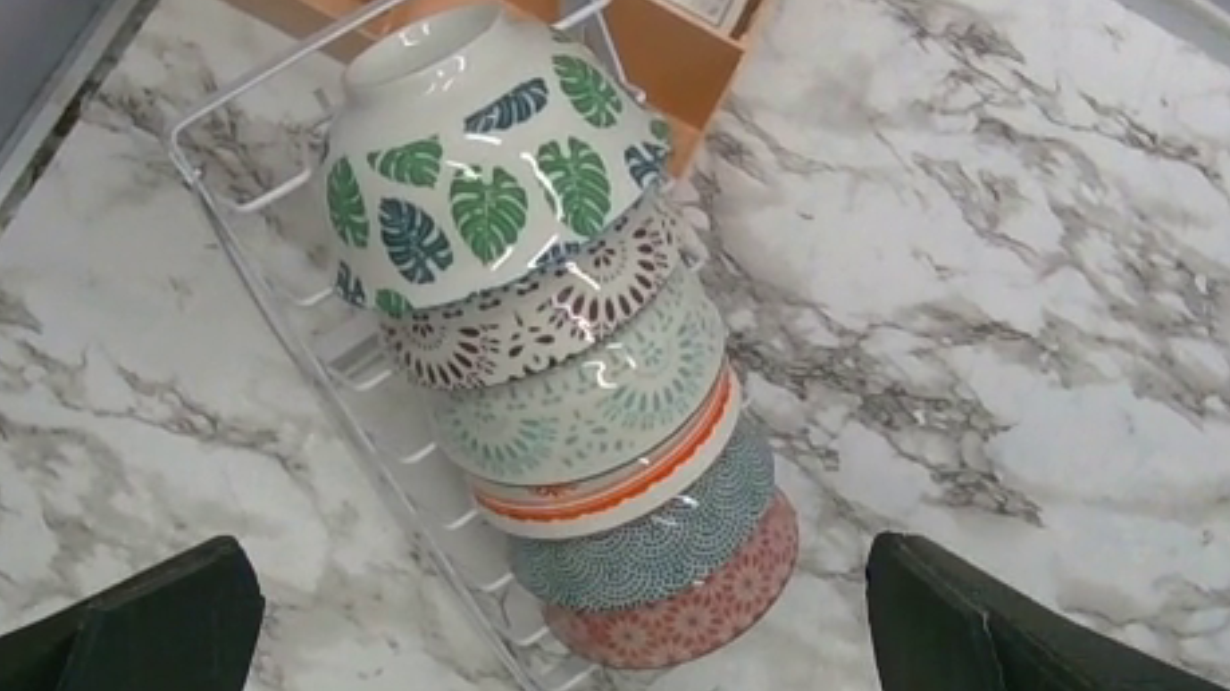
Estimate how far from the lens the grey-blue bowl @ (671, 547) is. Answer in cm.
Around 38.3 centimetres

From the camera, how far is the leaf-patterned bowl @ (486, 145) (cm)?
Around 29.0 centimetres

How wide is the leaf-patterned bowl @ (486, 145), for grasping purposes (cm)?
Around 9.3 centimetres

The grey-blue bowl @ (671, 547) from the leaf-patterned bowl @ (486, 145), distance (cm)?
Around 16.3 centimetres

